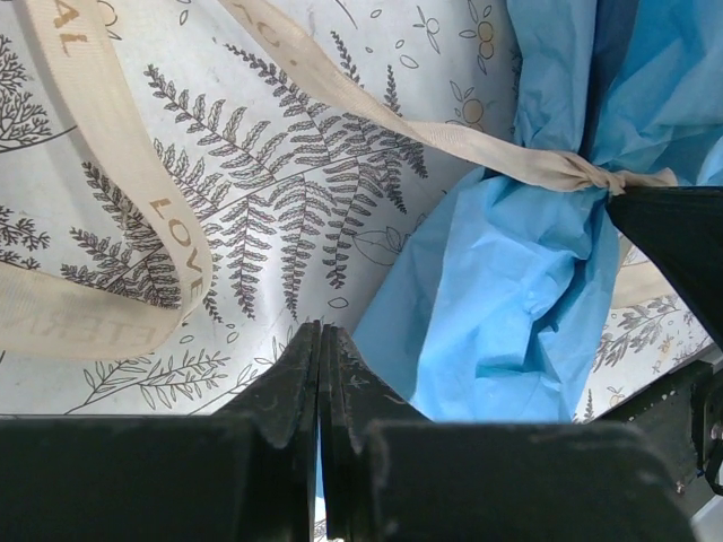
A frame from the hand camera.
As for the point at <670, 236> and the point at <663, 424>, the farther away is the point at <663, 424>.
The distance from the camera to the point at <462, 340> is 0.173 meters.
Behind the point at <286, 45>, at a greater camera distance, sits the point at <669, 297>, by 0.170 meters.
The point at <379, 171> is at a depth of 0.205 meters.
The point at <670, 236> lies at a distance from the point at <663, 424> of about 0.222 meters.
